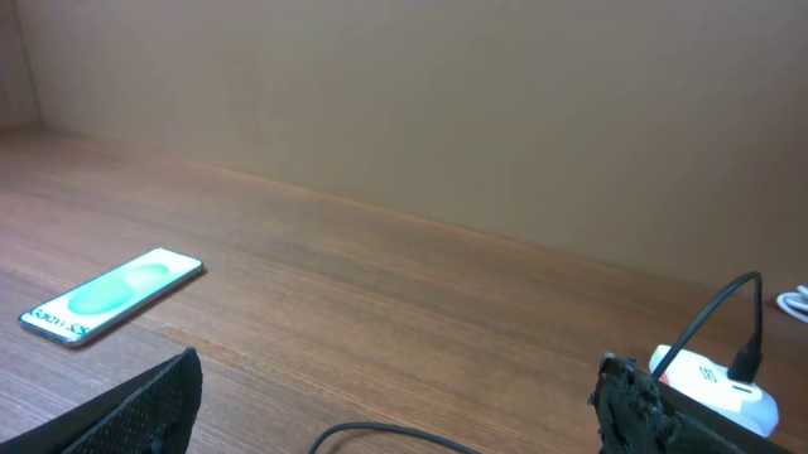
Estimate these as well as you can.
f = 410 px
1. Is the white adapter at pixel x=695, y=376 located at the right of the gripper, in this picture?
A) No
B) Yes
B
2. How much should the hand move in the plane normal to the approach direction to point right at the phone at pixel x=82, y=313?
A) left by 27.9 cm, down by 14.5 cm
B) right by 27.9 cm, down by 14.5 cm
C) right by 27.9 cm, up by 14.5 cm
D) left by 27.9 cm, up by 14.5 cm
A
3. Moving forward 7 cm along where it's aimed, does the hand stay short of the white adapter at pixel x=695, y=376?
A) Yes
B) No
A
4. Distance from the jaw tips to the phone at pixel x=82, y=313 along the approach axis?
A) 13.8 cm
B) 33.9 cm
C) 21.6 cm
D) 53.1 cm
C
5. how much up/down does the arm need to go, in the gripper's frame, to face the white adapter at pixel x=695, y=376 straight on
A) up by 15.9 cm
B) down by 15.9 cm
B
